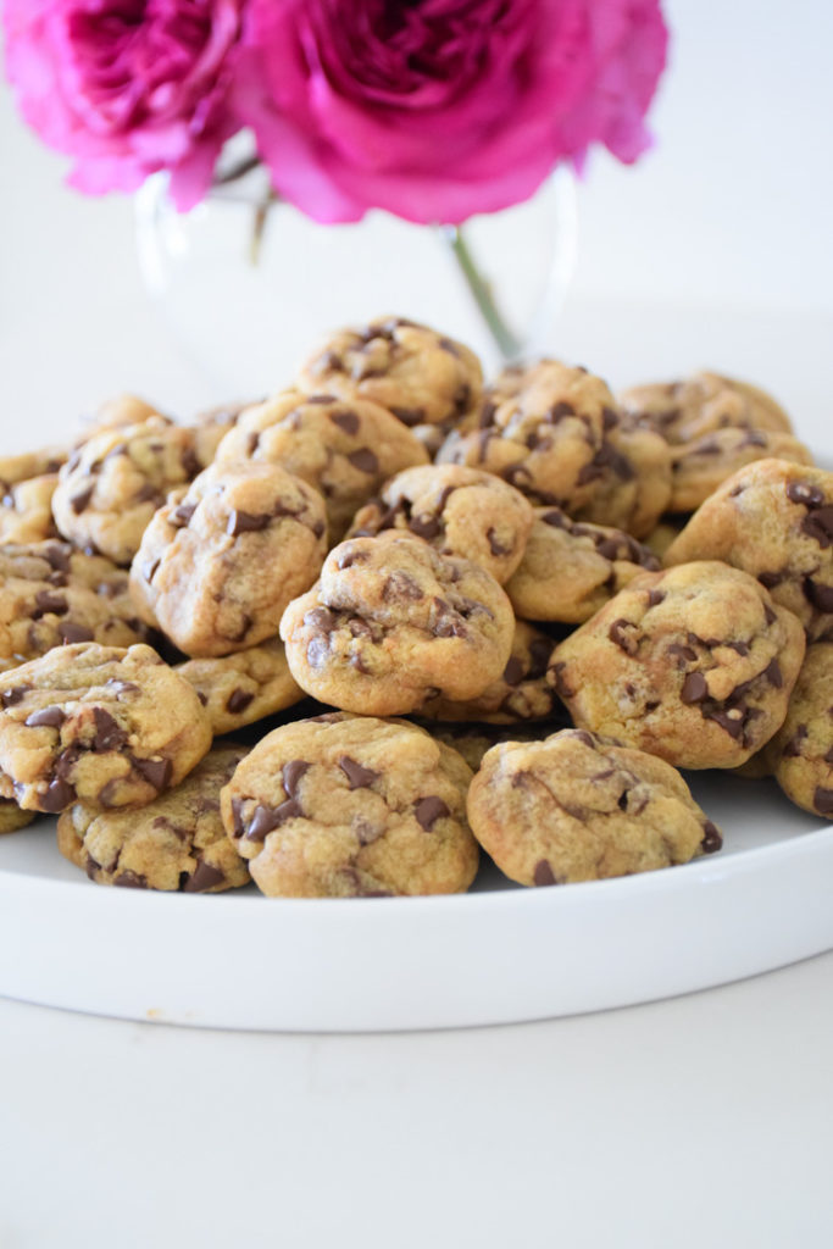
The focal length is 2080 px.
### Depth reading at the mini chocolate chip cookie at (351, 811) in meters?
0.364 metres

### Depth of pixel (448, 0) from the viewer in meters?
0.466 metres

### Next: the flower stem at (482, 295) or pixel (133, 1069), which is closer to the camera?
Pixel (133, 1069)

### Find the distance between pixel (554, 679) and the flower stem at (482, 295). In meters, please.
0.199 metres

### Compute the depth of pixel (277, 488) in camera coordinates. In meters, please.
0.395 metres

